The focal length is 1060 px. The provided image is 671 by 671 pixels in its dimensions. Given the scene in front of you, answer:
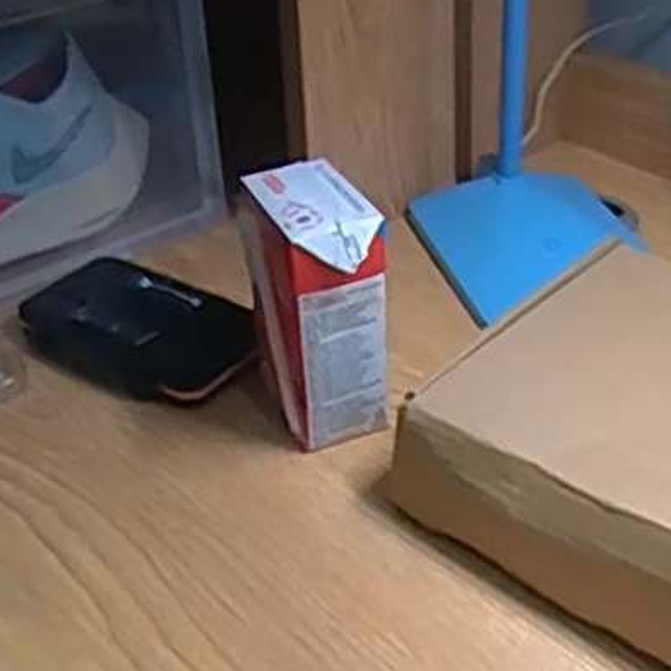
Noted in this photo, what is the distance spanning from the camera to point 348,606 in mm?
392

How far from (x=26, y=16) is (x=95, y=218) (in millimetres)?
132

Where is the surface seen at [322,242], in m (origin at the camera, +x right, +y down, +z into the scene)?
(-0.005, -0.036, 0.405)

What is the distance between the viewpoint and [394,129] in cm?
58.7

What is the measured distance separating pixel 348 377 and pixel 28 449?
14.8 cm

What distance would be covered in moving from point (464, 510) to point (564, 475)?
0.139ft

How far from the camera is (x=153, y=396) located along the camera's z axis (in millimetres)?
489

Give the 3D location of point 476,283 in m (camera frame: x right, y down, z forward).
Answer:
(0.082, -0.031, 0.618)

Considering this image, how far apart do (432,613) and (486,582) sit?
0.081 ft

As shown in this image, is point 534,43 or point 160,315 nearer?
point 160,315

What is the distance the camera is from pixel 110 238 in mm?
596

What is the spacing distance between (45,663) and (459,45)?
0.390m

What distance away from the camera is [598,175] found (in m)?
0.654

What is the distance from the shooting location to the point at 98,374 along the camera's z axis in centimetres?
50.2

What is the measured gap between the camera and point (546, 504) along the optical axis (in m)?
0.374

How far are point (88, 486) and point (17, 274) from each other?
16.8 cm

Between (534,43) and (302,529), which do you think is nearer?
(302,529)

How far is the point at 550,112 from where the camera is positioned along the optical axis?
69.3cm

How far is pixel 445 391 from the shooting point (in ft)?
1.345

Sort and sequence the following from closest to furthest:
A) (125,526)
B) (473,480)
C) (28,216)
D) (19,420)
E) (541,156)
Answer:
(473,480), (125,526), (19,420), (28,216), (541,156)

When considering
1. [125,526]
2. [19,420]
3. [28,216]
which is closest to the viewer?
[125,526]

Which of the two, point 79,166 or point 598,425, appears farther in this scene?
point 79,166

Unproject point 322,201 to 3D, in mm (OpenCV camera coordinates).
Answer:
(-5, -54, 421)
